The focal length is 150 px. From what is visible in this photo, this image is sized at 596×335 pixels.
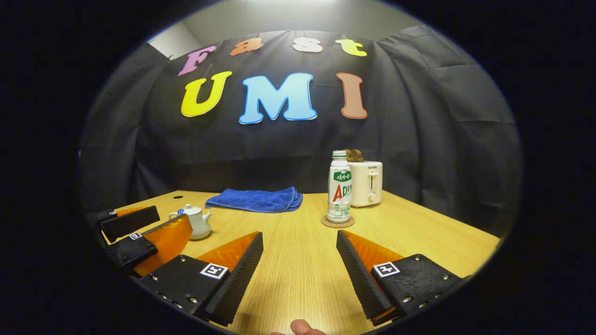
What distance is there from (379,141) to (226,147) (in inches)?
29.94

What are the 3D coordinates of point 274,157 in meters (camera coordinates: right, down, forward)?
(-0.107, -0.063, 0.650)

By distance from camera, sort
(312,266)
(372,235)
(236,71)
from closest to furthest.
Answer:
(312,266) → (372,235) → (236,71)

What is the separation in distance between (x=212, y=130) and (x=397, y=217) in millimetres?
845

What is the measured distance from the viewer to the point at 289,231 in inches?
12.84

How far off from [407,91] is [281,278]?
1049mm

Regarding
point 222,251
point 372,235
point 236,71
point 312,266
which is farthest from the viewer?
point 236,71

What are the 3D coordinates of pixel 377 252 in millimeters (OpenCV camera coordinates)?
(64, 75, 91)

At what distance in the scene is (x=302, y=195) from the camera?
0.605 m

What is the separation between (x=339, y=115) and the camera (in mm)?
656

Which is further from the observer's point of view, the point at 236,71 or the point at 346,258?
the point at 236,71

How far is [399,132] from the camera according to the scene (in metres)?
0.646

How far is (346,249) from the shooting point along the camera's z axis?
10.9 cm

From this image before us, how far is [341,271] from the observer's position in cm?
17.3

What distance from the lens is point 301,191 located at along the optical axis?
68.5cm

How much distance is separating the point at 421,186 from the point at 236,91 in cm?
109.0

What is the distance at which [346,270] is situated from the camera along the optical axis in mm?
175

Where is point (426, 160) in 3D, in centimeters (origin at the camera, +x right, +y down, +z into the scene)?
(63.5, -5.8, 53.3)

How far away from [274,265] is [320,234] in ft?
0.468

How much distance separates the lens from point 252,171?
2.156 feet

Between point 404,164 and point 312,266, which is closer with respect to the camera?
point 312,266

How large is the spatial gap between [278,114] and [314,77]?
31.2 centimetres

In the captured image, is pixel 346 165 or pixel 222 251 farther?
pixel 346 165
